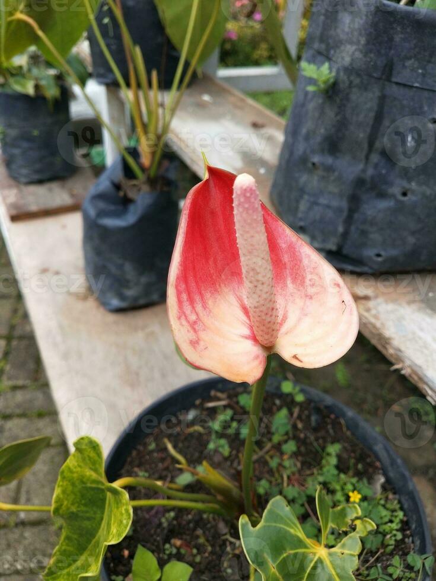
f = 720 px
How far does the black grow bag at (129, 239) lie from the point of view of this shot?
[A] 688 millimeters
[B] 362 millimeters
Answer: A
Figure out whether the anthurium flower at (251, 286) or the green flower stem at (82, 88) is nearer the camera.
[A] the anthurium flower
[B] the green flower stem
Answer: A
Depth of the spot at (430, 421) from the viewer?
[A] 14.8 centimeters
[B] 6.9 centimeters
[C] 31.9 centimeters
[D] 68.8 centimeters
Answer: D
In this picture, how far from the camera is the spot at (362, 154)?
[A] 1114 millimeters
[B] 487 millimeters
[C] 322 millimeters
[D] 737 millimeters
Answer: B
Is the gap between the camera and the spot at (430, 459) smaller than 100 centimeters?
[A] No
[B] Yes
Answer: B
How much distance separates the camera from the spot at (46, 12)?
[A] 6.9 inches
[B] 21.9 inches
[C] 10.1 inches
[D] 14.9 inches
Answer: B
